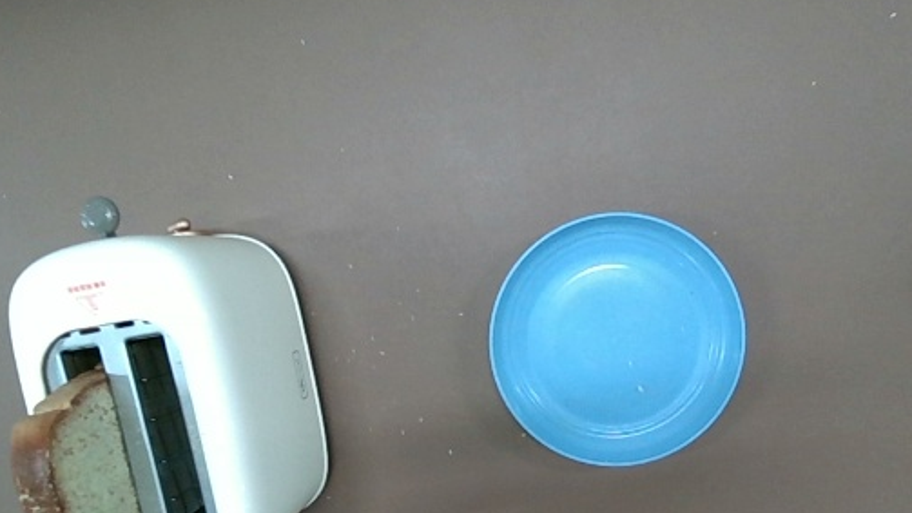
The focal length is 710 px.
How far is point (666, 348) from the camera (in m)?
0.562
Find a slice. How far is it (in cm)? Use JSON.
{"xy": [67, 454], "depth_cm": 37.8}
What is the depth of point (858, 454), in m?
0.576
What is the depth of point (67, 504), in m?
0.371
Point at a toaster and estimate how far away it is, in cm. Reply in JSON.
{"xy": [189, 318], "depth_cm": 41.9}
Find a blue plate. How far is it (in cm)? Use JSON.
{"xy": [617, 323], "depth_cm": 56.2}
